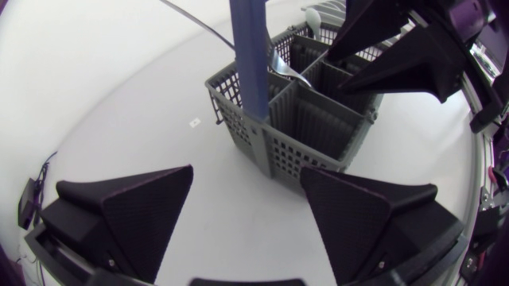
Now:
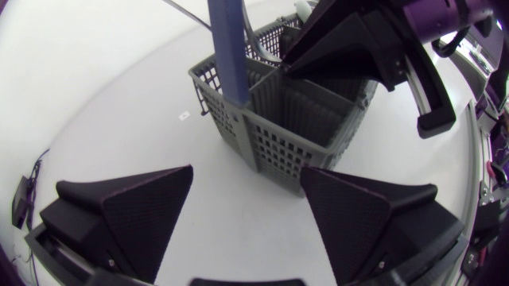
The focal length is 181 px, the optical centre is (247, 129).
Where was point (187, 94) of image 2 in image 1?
[199, 102]
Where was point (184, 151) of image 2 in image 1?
[195, 156]
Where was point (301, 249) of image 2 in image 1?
[308, 252]
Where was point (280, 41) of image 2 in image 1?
[290, 50]
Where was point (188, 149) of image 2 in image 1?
[199, 155]
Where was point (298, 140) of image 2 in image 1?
[314, 153]
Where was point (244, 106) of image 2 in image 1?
[264, 120]
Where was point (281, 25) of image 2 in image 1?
[291, 34]
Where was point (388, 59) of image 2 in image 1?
moved
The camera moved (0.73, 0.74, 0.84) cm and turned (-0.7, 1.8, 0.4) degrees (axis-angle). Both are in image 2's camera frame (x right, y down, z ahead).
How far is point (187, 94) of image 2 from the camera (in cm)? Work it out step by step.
In image 1: (199, 102)
Lens distortion: small
With the camera's turn undone = (199, 102) rotated by (0.7, -1.8, -0.4) degrees = (193, 100)
Disparity in x = 193 − 187 = 6 px, too small to triangulate
Depth ≈ 33.1 cm
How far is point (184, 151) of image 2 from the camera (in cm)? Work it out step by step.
In image 1: (195, 156)
Lens distortion: small
With the camera's turn undone = (195, 156) rotated by (0.7, -1.8, -0.4) degrees = (189, 154)
Disparity in x = 189 − 184 = 5 px, too small to triangulate
Depth ≈ 25.3 cm
